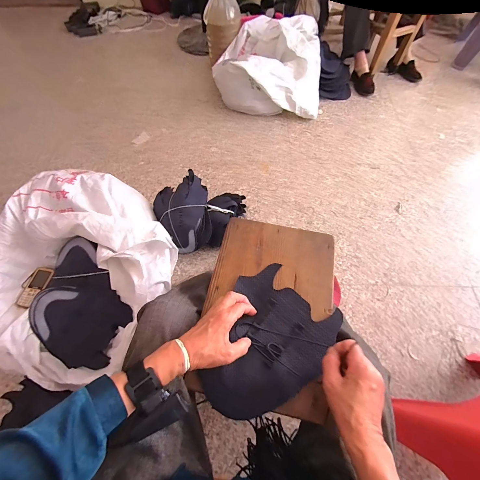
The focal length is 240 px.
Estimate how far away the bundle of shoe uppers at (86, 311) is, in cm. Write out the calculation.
Edge pixels: (95, 243), (41, 343)
Real span ≈ 33.3 cm
Apparent span = √((95 - 41)² + (343 - 243)²) = 114 px
Depth = focal length × real span / apparent span = 240 × 33.3 / 114 = 70.1 cm
